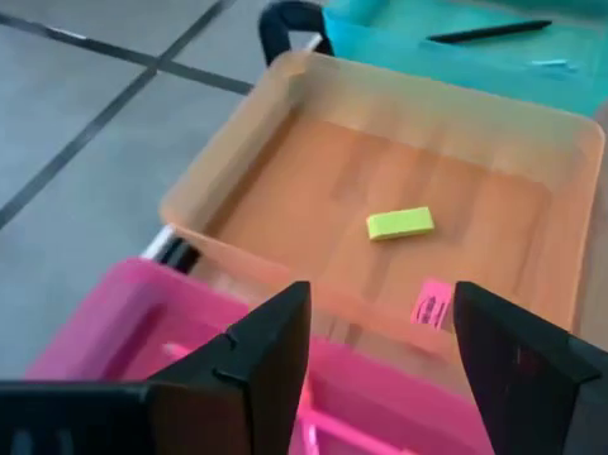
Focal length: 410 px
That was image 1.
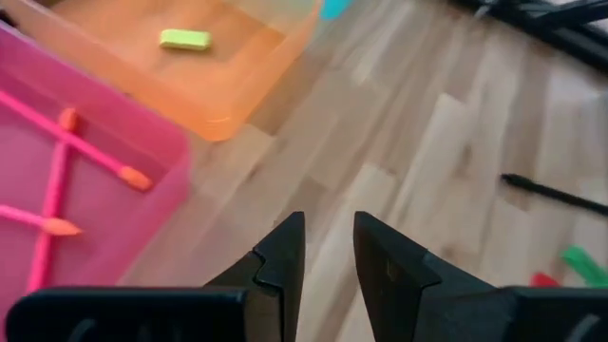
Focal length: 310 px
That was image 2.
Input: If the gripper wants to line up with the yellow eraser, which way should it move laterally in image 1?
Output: Right.
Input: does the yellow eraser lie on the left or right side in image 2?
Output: Left.
